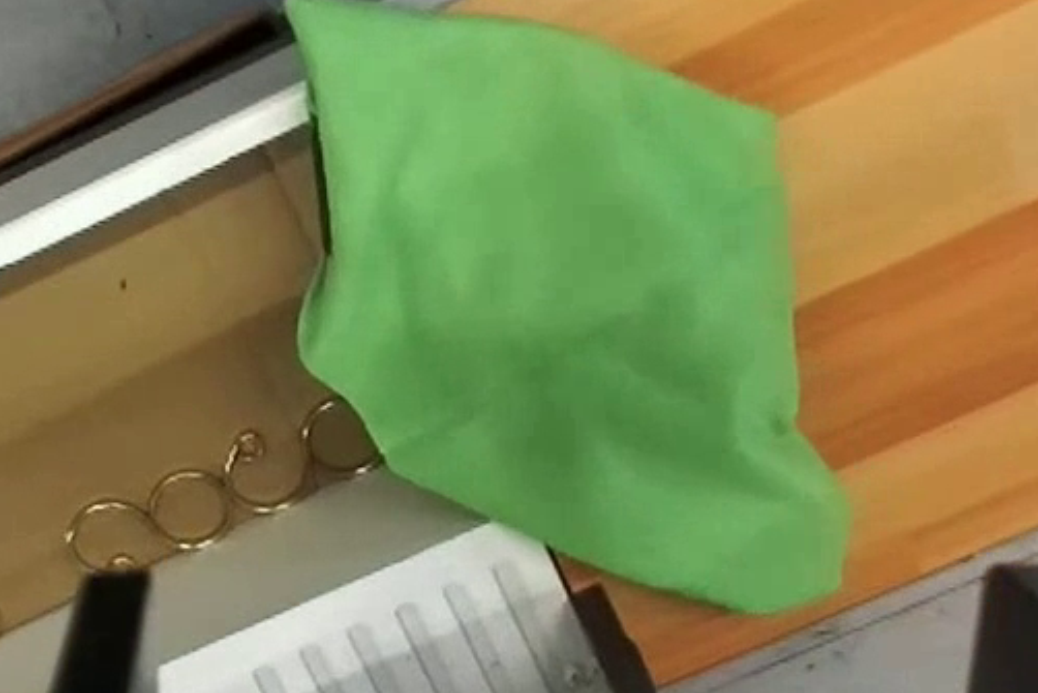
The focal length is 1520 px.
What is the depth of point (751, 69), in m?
0.48
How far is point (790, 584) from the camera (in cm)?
53.4
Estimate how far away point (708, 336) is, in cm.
49.3
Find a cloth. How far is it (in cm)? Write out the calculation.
Location: (553, 267)
Opposite edges: (555, 27), (580, 561)
Size in pixels = √((580 − 555)² + (561 − 27)²) = 535 px
Physical size ≈ 18.2 cm
Depth = focal length × physical size / size in pixels = 1520 × 18.2 / 535 = 51.7 cm
